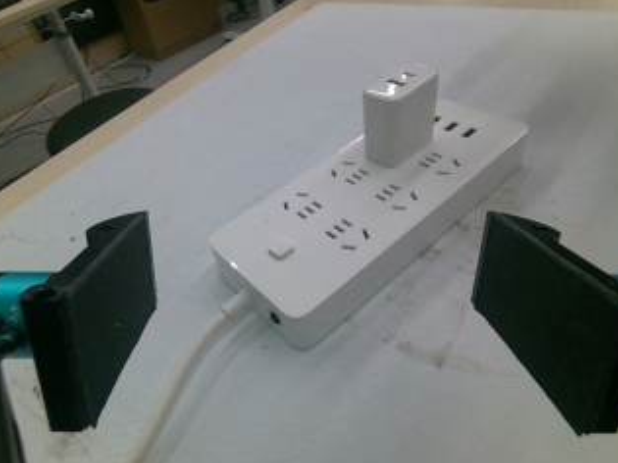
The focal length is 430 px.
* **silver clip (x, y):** silver clip not found
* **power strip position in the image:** (371, 226)
